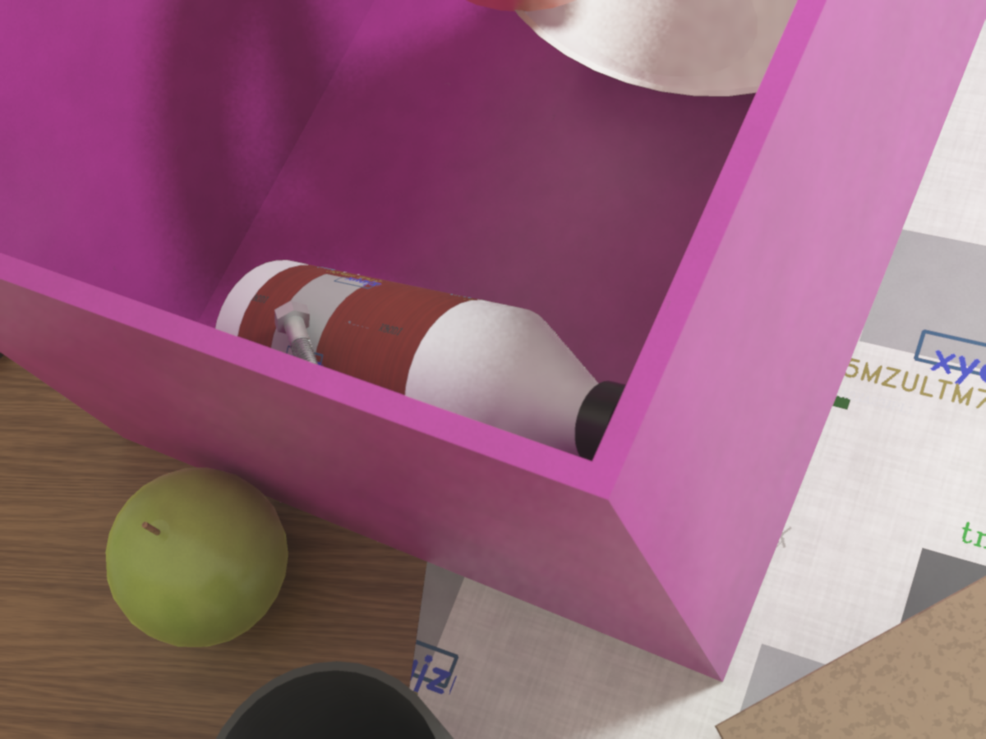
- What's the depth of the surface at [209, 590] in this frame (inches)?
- 20.7in.
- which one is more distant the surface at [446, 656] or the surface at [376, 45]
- The surface at [376, 45].
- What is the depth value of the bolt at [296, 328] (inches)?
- 20.2in.
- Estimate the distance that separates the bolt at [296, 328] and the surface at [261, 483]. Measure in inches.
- 3.4in.
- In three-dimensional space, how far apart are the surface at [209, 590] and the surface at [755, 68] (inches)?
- 11.4in.
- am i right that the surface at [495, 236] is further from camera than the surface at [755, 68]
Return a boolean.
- True
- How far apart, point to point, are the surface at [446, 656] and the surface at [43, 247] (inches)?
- 9.1in.
